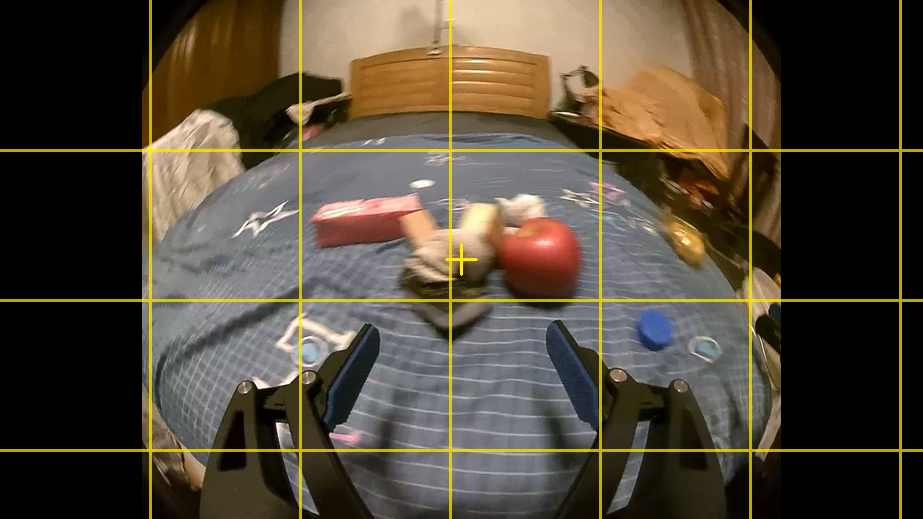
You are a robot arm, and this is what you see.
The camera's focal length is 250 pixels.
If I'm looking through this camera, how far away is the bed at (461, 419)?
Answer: approx. 12.6 cm
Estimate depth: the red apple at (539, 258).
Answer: approx. 19.0 cm
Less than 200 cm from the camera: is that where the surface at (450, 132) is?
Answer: yes
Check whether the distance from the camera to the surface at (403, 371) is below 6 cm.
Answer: no
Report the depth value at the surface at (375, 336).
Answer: approx. 10.7 cm
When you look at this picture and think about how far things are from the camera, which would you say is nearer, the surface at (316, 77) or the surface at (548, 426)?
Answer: the surface at (548, 426)
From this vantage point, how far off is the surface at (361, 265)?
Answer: approx. 24.0 cm
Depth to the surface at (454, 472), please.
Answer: approx. 9.5 cm
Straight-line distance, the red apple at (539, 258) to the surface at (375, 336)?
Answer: approx. 13.7 cm
